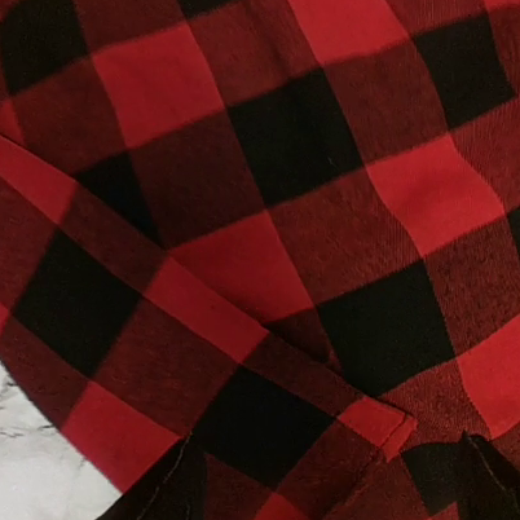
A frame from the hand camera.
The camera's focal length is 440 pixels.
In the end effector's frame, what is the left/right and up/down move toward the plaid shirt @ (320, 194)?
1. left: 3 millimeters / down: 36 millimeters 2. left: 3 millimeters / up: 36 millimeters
2

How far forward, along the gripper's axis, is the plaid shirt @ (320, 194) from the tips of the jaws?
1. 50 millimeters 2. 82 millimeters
2

